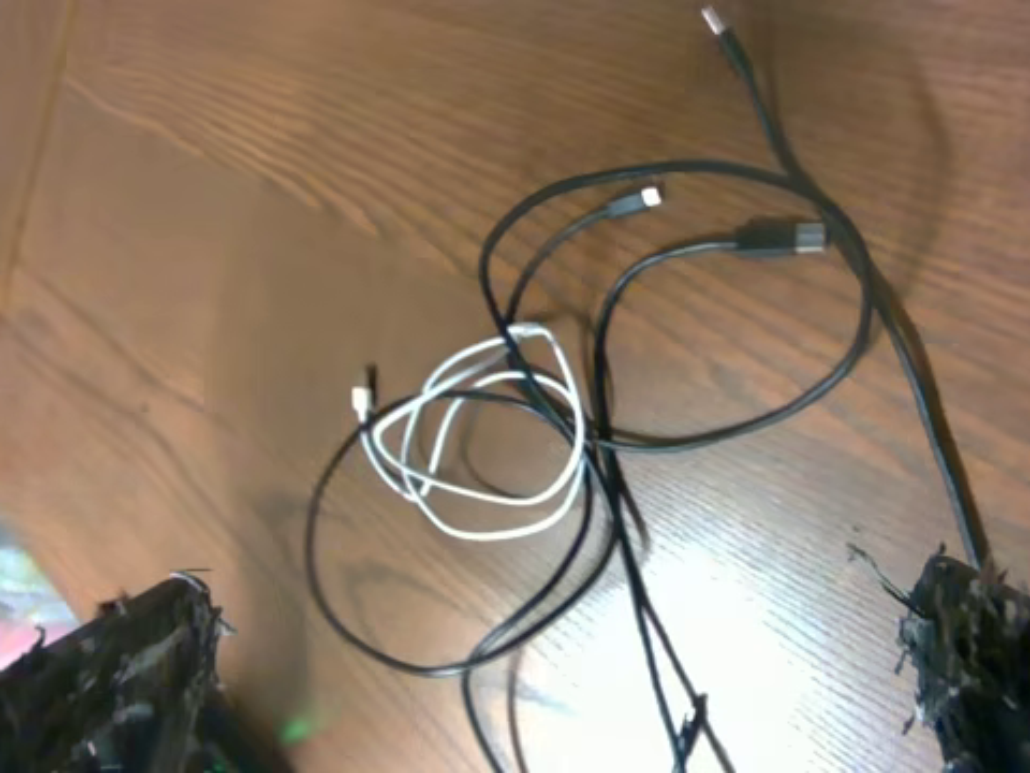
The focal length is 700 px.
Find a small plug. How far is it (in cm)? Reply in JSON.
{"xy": [769, 237], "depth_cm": 32.5}
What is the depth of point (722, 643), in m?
0.333
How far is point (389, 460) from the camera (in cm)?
44.7
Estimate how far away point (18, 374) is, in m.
0.738
